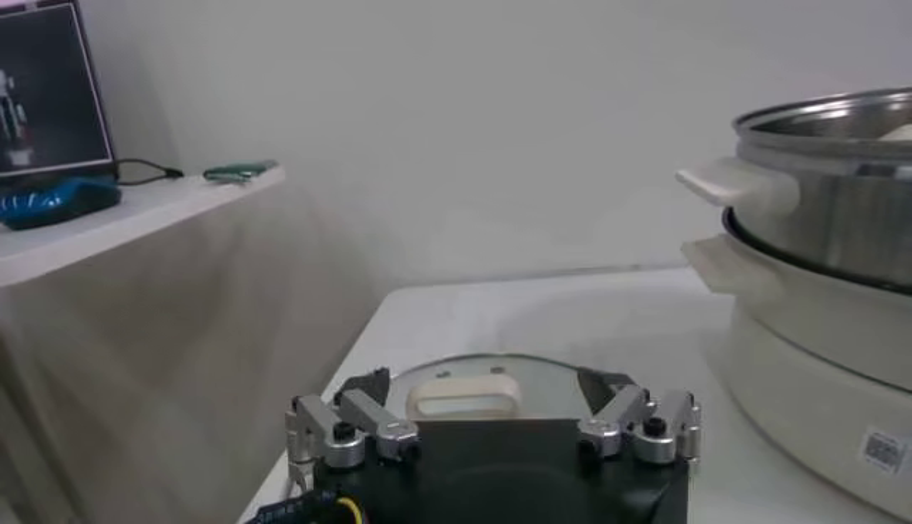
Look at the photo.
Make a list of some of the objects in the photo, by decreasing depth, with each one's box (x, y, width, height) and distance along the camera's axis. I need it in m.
1. black monitor: [0, 0, 115, 178]; 0.625 m
2. white electric steamer pot: [677, 88, 235, 433]; 0.262 m

